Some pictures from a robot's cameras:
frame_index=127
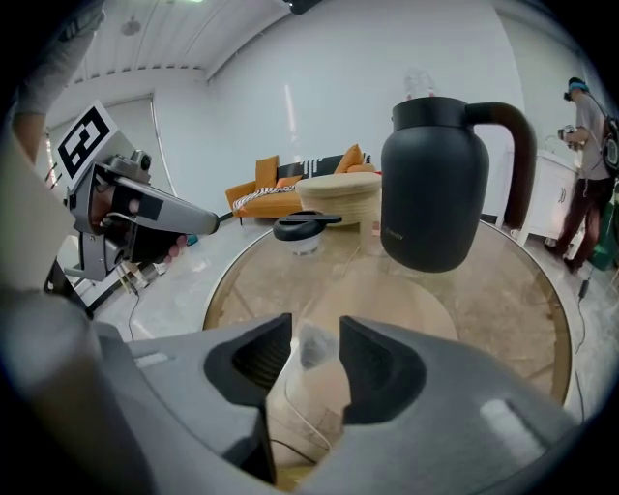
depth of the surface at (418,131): 0.10 meters
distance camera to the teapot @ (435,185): 0.11 meters
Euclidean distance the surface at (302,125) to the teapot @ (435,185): 1.91 meters
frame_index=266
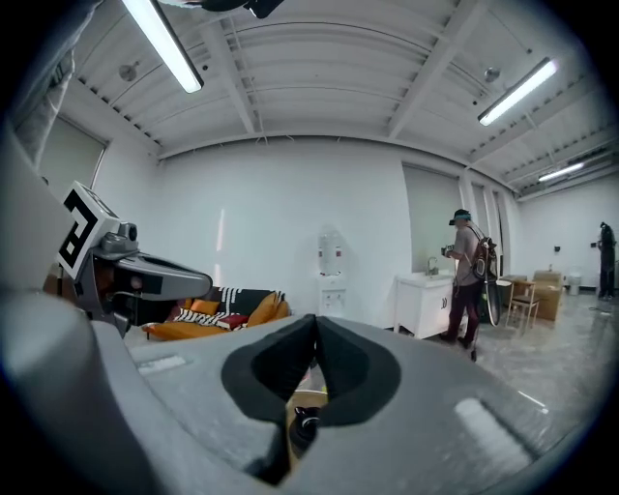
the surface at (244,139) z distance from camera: 1.77 meters
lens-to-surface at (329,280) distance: 1.45 meters
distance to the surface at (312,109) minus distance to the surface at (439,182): -0.51 meters
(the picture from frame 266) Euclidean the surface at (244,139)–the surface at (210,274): 1.96 meters
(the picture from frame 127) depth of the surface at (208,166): 2.01 meters
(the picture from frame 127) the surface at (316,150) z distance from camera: 1.55 meters
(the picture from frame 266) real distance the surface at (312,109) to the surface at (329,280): 2.08 meters
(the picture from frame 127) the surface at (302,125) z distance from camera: 1.44 meters
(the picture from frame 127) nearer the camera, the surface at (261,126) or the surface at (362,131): The surface at (362,131)
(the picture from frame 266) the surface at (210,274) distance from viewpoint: 1.66 meters
